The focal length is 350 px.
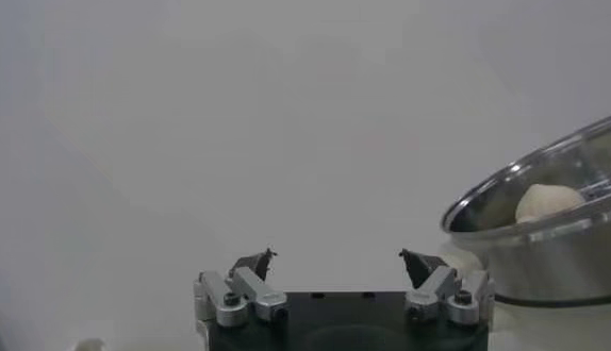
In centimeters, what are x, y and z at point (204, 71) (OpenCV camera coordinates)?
(-16.8, -17.4, 59.5)

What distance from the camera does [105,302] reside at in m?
0.640

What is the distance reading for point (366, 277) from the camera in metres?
0.602

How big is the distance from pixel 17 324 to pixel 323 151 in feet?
2.132

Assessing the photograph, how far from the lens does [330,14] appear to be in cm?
56.9

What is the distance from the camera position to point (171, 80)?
0.601m

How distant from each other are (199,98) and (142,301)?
375 millimetres

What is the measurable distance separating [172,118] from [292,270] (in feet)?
1.088

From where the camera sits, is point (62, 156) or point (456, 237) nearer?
point (456, 237)

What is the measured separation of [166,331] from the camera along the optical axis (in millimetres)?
632

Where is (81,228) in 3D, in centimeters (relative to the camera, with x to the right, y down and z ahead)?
(-40.0, 9.4, 63.6)

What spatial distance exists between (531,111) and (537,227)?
377mm

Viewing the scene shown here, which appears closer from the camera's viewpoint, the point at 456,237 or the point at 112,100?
the point at 456,237

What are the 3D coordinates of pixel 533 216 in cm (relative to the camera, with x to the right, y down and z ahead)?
(26.2, 4.7, 38.9)

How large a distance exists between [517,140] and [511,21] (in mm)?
189

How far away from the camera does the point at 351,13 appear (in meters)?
0.565

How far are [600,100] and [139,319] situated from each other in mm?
862

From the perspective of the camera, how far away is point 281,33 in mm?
579

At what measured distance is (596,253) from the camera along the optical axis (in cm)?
23.8

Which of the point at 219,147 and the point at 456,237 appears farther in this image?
the point at 219,147

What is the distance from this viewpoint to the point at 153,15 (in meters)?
0.594
